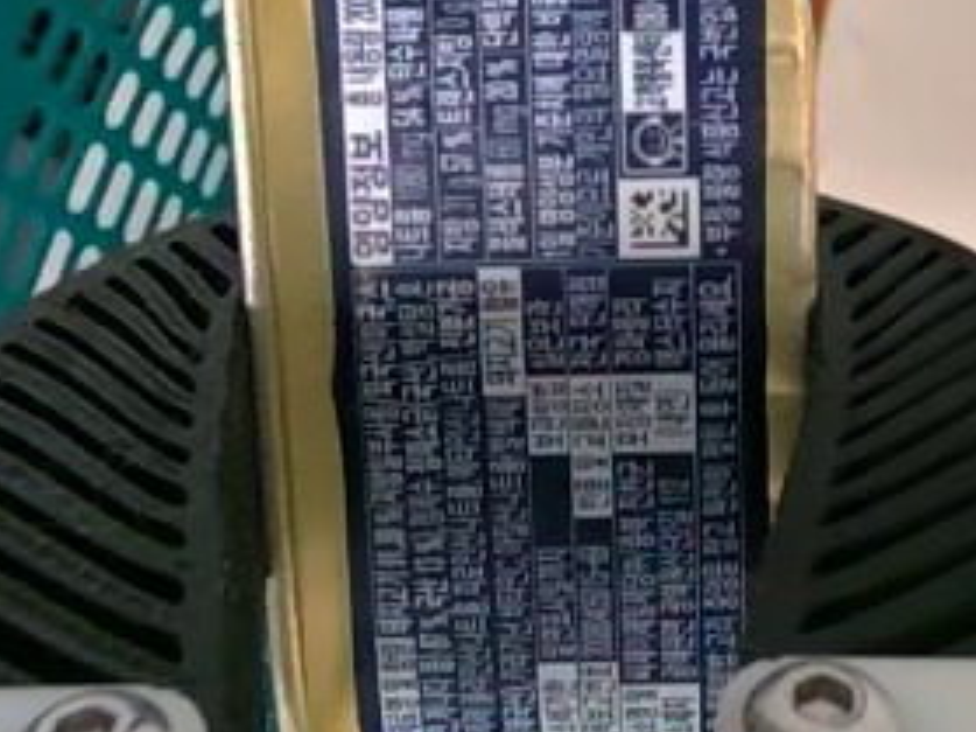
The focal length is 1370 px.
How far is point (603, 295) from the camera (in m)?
0.114
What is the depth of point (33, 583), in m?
0.084
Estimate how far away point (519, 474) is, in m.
0.116
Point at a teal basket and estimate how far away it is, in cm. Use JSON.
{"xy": [40, 124], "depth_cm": 47.2}
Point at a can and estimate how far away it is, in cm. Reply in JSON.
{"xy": [522, 40], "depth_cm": 11.1}
